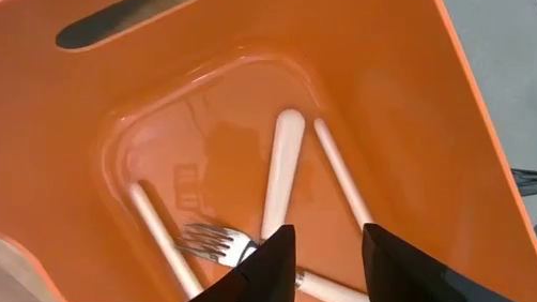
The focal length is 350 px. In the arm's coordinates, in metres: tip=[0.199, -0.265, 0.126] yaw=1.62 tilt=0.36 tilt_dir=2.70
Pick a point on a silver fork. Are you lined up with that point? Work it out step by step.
Silver fork: at (220, 244)
Going straight down, the gripper lands at: (282, 196)
Offset right in the image ~ -0.041 m
Offset up in the image ~ -0.031 m
Image right, in the arm's axes = (cos(yaw), sin(yaw)) = (cos(1.62), sin(1.62)) = (-0.049, 0.999)
Image up, in the arm's axes = (-sin(yaw), cos(yaw)) = (-0.999, -0.049)
Move = offset right * image right + offset up * image up = -0.041 * (-0.049, 0.999) + (-0.031) * (-0.999, -0.049) = (0.033, -0.039) m
Target = tip + move = (0.199, -0.265) + (0.033, -0.039) = (0.232, -0.304) m
Length of the move = sqrt(0.033**2 + (-0.039)**2) = 0.051 m
Lined up (within 0.02 m)? 0.051 >= 0.02, so no
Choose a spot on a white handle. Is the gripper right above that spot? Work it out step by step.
White handle: at (182, 271)
Going straight down, the gripper lands at: (282, 196)
Offset right in the image ~ -0.065 m
Offset up in the image ~ -0.047 m
Image right, in the arm's axes = (cos(yaw), sin(yaw)) = (cos(1.62), sin(1.62)) = (-0.049, 0.999)
Image up, in the arm's axes = (-sin(yaw), cos(yaw)) = (-0.999, -0.049)
Move = offset right * image right + offset up * image up = -0.065 * (-0.049, 0.999) + (-0.047) * (-0.999, -0.049) = (0.050, -0.063) m
Target = tip + move = (0.199, -0.265) + (0.050, -0.063) = (0.249, -0.328) m
Length of the move = sqrt(0.050**2 + (-0.063)**2) = 0.080 m
Lined up (within 0.02 m)? 0.080 >= 0.02, so no
